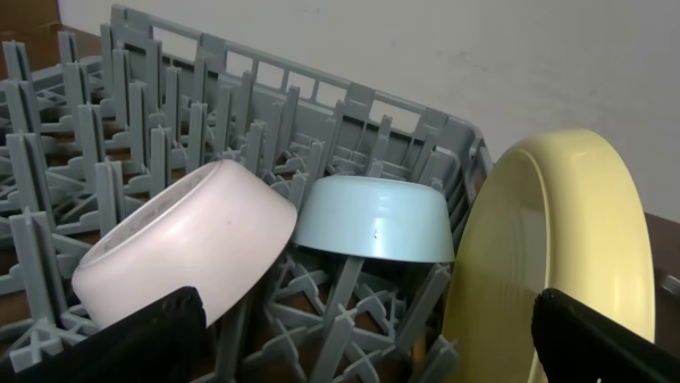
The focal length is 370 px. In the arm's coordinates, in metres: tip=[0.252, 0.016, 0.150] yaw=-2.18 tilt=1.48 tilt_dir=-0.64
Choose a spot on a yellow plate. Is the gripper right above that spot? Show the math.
Yellow plate: at (580, 241)
Spot straight below the gripper: below the picture
Gap right in the picture ≈ 0.085 m
Gap up in the picture ≈ 0.045 m
Picture right, in the arm's axes = (cos(yaw), sin(yaw)) = (cos(-2.18), sin(-2.18)) = (-0.572, -0.820)
Picture up, in the arm's axes = (-sin(yaw), cos(yaw)) = (0.820, -0.572)
Move = gap right * picture right + gap up * picture up = 0.085 * (-0.572, -0.820) + 0.045 * (0.820, -0.572) = (-0.012, -0.095) m
Goal = tip + move = (0.252, 0.016) + (-0.012, -0.095) = (0.240, -0.079) m
Distance to move = sqrt((-0.012)^2 + (-0.095)^2) = 0.096 m
Lined up (within 0.02 m)? 0.096 >= 0.02, so no
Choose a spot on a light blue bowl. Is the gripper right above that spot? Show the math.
Light blue bowl: at (368, 217)
Spot straight below the gripper: below the picture
Gap right in the picture ≈ 0.020 m
Gap up in the picture ≈ 0.114 m
Picture right, in the arm's axes = (cos(yaw), sin(yaw)) = (cos(-2.18), sin(-2.18)) = (-0.572, -0.820)
Picture up, in the arm's axes = (-sin(yaw), cos(yaw)) = (0.820, -0.572)
Move = gap right * picture right + gap up * picture up = 0.020 * (-0.572, -0.820) + 0.114 * (0.820, -0.572) = (0.082, -0.082) m
Goal = tip + move = (0.252, 0.016) + (0.082, -0.082) = (0.334, -0.066) m
Distance to move = sqrt(0.082^2 + (-0.082)^2) = 0.116 m
Lined up (within 0.02 m)? 0.116 >= 0.02, so no
